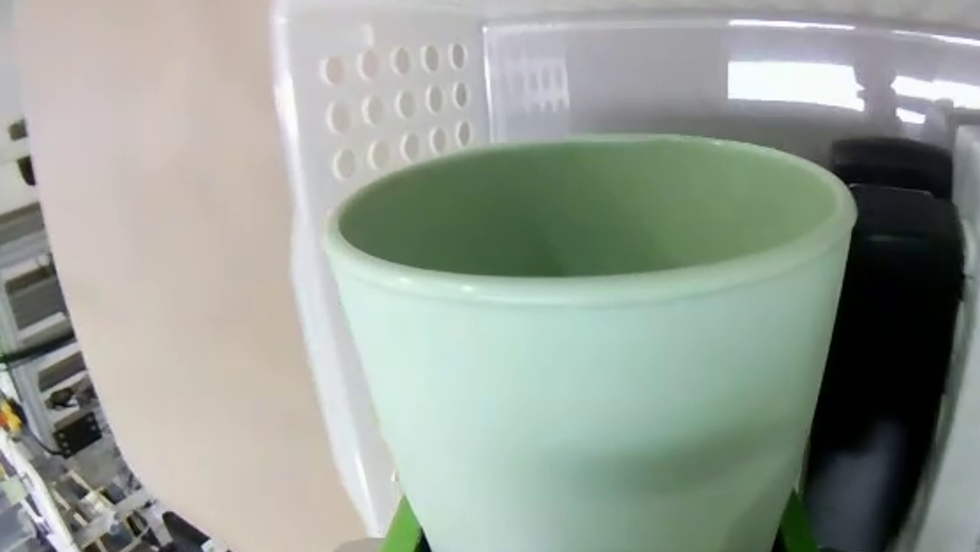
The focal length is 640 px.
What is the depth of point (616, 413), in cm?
7.0
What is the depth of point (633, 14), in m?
0.161
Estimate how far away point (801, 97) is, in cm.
14.9
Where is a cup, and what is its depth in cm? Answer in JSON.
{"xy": [593, 320], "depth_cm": 6.4}
